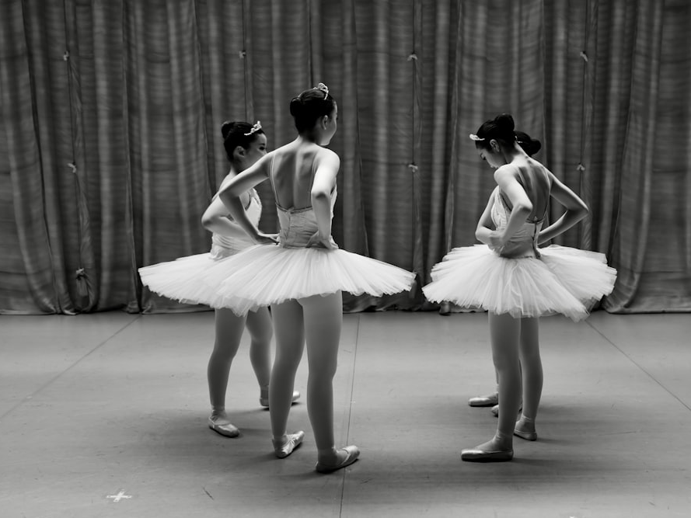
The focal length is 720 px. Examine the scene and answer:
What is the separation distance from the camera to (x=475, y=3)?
5410 mm

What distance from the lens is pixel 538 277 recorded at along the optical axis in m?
2.75

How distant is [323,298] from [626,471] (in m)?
1.30

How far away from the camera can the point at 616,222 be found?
568 centimetres

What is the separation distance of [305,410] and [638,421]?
151 cm

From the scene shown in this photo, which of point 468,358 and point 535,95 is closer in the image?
point 468,358

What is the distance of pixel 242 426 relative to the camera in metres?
3.23

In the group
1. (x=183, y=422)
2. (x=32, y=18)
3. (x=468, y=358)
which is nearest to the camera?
(x=183, y=422)

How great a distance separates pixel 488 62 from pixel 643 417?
3.13m

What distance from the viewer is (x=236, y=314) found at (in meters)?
2.84

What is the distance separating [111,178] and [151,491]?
363cm

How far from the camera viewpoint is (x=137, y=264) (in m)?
5.68

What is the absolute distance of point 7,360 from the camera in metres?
4.37

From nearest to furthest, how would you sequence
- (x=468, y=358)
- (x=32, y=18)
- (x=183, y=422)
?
(x=183, y=422) < (x=468, y=358) < (x=32, y=18)

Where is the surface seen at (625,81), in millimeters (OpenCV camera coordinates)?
(2129, -1355, 5542)

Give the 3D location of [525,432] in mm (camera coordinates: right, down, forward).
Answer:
(750, 725, 3038)

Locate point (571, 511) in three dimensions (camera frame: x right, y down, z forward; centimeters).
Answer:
(73, 82, 235)

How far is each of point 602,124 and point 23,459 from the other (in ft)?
15.2

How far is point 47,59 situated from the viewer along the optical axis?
220 inches

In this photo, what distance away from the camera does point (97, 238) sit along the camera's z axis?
578cm

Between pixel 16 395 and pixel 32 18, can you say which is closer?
pixel 16 395

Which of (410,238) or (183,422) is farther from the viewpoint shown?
(410,238)

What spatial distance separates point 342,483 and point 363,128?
3.53m
